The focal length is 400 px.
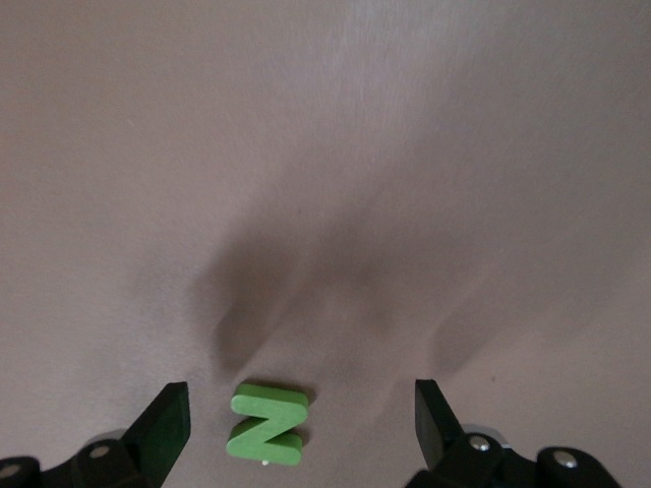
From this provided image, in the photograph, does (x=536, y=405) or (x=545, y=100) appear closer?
(x=545, y=100)

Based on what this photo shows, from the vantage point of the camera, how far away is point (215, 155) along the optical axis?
5.85 inches

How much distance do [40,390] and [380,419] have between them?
14.8 cm

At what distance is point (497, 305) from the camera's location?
0.509 feet

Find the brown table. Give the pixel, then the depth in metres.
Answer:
[326,153], 0.147 metres

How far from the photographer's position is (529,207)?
0.148 metres

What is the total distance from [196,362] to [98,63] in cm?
12.2

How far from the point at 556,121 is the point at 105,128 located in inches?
6.61

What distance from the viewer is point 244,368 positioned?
6.47 inches

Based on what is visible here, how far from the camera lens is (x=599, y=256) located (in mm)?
150

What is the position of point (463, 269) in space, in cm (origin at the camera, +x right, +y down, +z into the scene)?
(5.3, 0.9, 15.3)

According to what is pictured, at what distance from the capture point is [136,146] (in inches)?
5.86

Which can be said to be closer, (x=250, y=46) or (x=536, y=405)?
(x=250, y=46)

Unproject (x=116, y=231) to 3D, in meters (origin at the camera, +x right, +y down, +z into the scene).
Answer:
(-0.084, -0.006, 0.155)

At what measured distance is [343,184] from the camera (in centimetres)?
14.9

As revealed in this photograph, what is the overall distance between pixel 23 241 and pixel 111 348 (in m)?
0.055

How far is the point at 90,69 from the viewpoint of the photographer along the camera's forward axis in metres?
0.144
